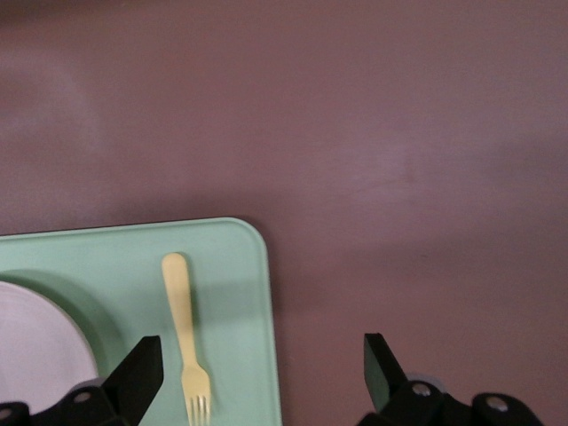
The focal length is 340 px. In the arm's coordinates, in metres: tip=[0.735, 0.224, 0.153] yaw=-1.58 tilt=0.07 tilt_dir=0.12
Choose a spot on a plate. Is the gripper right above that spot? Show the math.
Plate: pixel (46, 357)
Going straight down, the gripper lands at: (274, 272)
Offset right in the image ≈ -0.210 m
Offset up in the image ≈ -0.076 m
Image right, in the arm's axes = (cos(yaw), sin(yaw)) = (cos(-1.58), sin(-1.58)) = (-0.009, -1.000)
Image up, in the arm's axes = (-sin(yaw), cos(yaw)) = (1.000, -0.009)
Move = offset right × image right + offset up × image up = -0.210 × (-0.009, -1.000) + (-0.076) × (1.000, -0.009) = (-0.074, 0.211) m
Target = tip + move = (0.735, 0.224) + (-0.074, 0.211) = (0.661, 0.435) m
Distance to move = √((-0.074)² + 0.211²) = 0.224 m
Lined up (within 0.02 m)? 0.224 ≥ 0.02, so no
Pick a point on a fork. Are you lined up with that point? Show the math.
Fork: pixel (196, 385)
Going straight down, the gripper lands at: (274, 272)
Offset right in the image ≈ -0.073 m
Offset up in the image ≈ -0.105 m
Image right, in the arm's axes = (cos(yaw), sin(yaw)) = (cos(-1.58), sin(-1.58)) = (-0.009, -1.000)
Image up, in the arm's axes = (-sin(yaw), cos(yaw)) = (1.000, -0.009)
Move = offset right × image right + offset up × image up = -0.073 × (-0.009, -1.000) + (-0.105) × (1.000, -0.009) = (-0.104, 0.074) m
Target = tip + move = (0.735, 0.224) + (-0.104, 0.074) = (0.631, 0.298) m
Distance to move = √((-0.104)² + 0.074²) = 0.128 m
Lined up (within 0.02 m)? 0.128 ≥ 0.02, so no
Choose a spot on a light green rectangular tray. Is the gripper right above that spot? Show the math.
Light green rectangular tray: pixel (101, 272)
Going straight down, the gripper lands at: (274, 272)
Offset right in the image ≈ -0.159 m
Offset up in the image ≈ 0.002 m
Image right, in the arm's axes = (cos(yaw), sin(yaw)) = (cos(-1.58), sin(-1.58)) = (-0.009, -1.000)
Image up, in the arm's axes = (-sin(yaw), cos(yaw)) = (1.000, -0.009)
Move = offset right × image right + offset up × image up = -0.159 × (-0.009, -1.000) + 0.002 × (1.000, -0.009) = (0.003, 0.159) m
Target = tip + move = (0.735, 0.224) + (0.003, 0.159) = (0.738, 0.383) m
Distance to move = √(0.003² + 0.159²) = 0.159 m
Lined up (within 0.02 m)? 0.159 ≥ 0.02, so no
